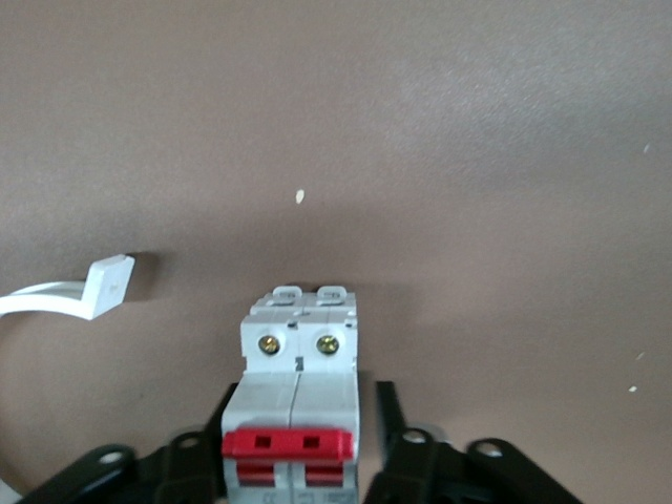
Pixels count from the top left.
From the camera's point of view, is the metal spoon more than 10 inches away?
Not in this picture.
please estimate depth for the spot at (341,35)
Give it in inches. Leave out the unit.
5.8
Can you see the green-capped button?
No.
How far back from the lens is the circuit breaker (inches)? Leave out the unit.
4.4
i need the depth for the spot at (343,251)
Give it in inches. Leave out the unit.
6.3
